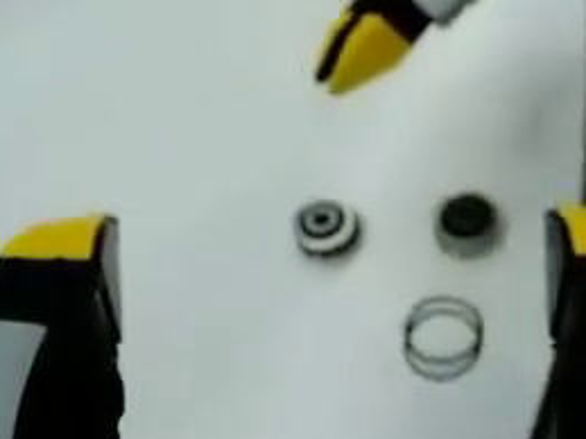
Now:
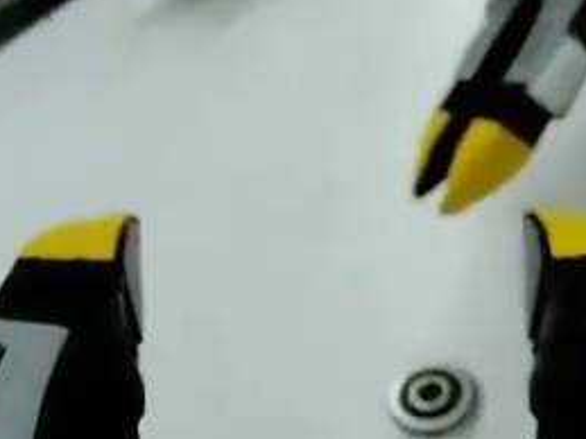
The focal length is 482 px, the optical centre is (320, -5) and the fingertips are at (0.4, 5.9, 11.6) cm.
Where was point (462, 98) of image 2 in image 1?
[365, 1]
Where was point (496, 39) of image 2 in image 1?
out of view
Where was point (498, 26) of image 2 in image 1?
out of view
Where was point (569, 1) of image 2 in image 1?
out of view
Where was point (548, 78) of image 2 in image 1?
out of view
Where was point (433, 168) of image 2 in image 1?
[330, 56]
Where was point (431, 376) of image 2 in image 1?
[326, 209]
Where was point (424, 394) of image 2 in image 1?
[316, 221]
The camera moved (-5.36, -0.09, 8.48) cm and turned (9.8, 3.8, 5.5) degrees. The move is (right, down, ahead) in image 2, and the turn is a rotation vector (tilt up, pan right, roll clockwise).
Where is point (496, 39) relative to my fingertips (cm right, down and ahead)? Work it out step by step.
In image 1: out of view, so can't triangulate
Depth by eye ≈ 25.0 cm
Right of the camera ≈ 9.6 cm
Down from the camera ≈ 2.4 cm
Offset = (right, down, depth) - fingertips = (9.6, 2.4, 25.0) - (0.4, 5.9, 11.6) = (9.2, -3.5, 13.4) cm
Would closing now pinch that exact spot? no
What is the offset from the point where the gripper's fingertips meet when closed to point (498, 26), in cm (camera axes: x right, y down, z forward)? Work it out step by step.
In image 1: out of view, so can't triangulate
Depth by eye ≈ 25.6 cm
Right of the camera ≈ 10.0 cm
Down from the camera ≈ 1.7 cm
Offset = (right, down, depth) - fingertips = (10.0, 1.7, 25.6) - (0.4, 5.9, 11.6) = (9.6, -4.2, 14.0) cm
Would closing now pinch that exact spot? no
